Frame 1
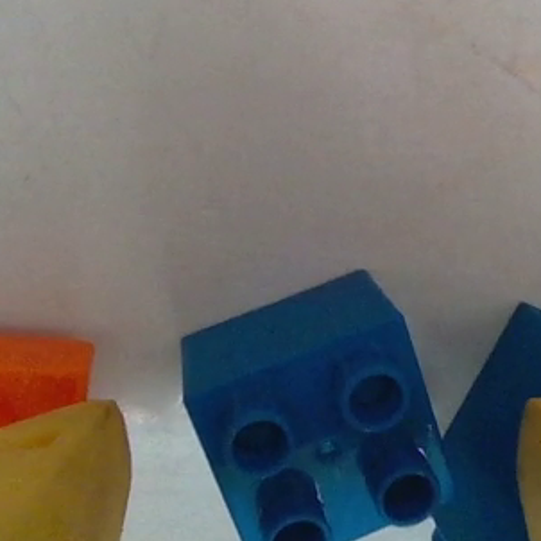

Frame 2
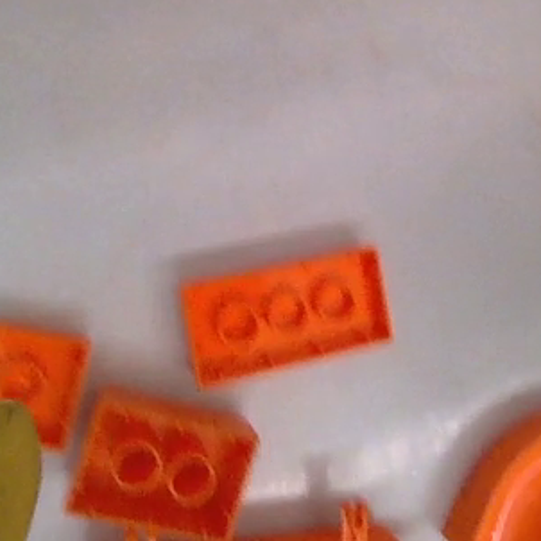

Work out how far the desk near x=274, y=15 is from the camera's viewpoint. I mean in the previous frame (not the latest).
Estimated at 10.3 centimeters.
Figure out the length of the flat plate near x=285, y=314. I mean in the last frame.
Somewhere around 6.3 centimeters.
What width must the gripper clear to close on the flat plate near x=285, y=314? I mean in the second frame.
Roughly 3.1 centimeters.
